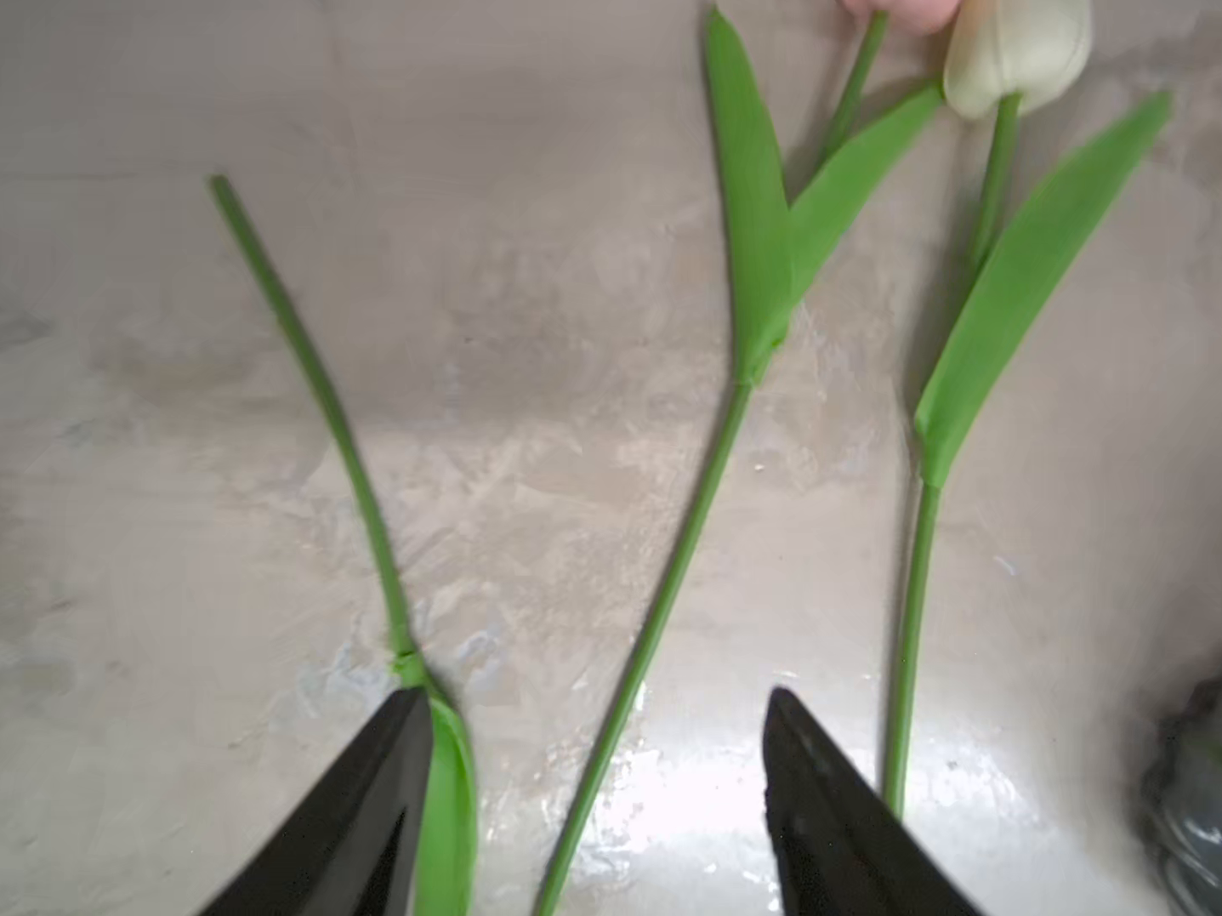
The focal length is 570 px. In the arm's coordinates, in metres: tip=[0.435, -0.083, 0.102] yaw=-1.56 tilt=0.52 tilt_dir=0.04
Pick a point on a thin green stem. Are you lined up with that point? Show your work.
Thin green stem: pixel (653, 629)
Spot straight below the gripper: (590, 583)
Error right in the image ≈ 0.020 m
Error up in the image ≈ -0.013 m
Image right, in the arm's axes = (cos(yaw), sin(yaw)) = (cos(-1.56), sin(-1.56)) = (0.011, -1.000)
Image up, in the arm's axes = (-sin(yaw), cos(yaw)) = (1.000, 0.011)
Move = error right * image right + error up * image up = 0.020 * (0.011, -1.000) + (-0.013) * (1.000, 0.011) = (-0.013, -0.020) m
Target = tip + move = (0.435, -0.083) + (-0.013, -0.020) = (0.422, -0.103) m
Length of the move = sqrt((-0.013)^2 + (-0.020)^2) = 0.024 m
Lined up (within 0.02 m)? 0.024 >= 0.02, so no
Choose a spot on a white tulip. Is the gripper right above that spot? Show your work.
White tulip: pixel (1022, 34)
Spot straight below the gripper: (590, 583)
Error right in the image ≈ 0.119 m
Error up in the image ≈ 0.145 m
Image right, in the arm's axes = (cos(yaw), sin(yaw)) = (cos(-1.56), sin(-1.56)) = (0.011, -1.000)
Image up, in the arm's axes = (-sin(yaw), cos(yaw)) = (1.000, 0.011)
Move = error right * image right + error up * image up = 0.119 * (0.011, -1.000) + 0.145 * (1.000, 0.011) = (0.146, -0.117) m
Target = tip + move = (0.435, -0.083) + (0.146, -0.117) = (0.581, -0.200) m
Length of the move = sqrt(0.146^2 + (-0.117)^2) = 0.187 m
Lined up (within 0.02 m)? 0.187 >= 0.02, so no
